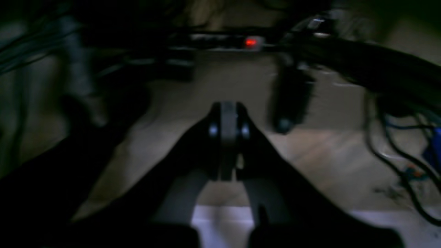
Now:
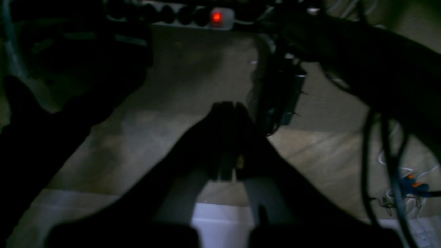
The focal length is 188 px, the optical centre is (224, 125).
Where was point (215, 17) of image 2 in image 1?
[248, 42]
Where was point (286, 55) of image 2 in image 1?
[298, 67]
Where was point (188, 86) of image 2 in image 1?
[218, 96]
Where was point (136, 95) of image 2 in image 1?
[174, 106]
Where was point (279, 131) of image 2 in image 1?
[294, 130]
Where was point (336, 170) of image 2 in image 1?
[344, 164]
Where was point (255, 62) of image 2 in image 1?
[274, 74]
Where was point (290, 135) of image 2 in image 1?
[303, 134]
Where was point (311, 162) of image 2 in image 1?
[322, 158]
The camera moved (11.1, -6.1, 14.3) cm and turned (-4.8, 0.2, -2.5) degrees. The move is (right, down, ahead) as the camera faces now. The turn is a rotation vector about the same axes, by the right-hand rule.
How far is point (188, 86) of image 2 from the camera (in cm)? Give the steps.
In image 1: (218, 96)
Lens distortion: small
Corrected for the turn = (218, 96) rotated by (4.8, -0.2, 2.5) degrees = (219, 79)
Disparity in x = 219 - 188 = 31 px
Pixels from centre = 219 - 224 = -5 px
Depth = (focal length · move right - pixels from centre · move ahead) / disparity = (188 · 11.1 - (-5) · 14.3) / 31 = (2086.8 - (-71.5)) / 31 = 2158.3 / 31 = 69.6 cm
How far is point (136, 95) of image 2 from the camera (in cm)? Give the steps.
In image 1: (174, 106)
Lens distortion: small
Corrected for the turn = (174, 106) rotated by (4.8, -0.2, 2.5) degrees = (174, 88)
Disparity in x = 174 - 136 = 38 px
Pixels from centre = 174 - 224 = -50 px
Depth = (focal length · move right - pixels from centre · move ahead) / disparity = (188 · 11.1 - (-50) · 14.3) / 38 = (2086.8 - (-715)) / 38 = 2801.8 / 38 = 73.7 cm
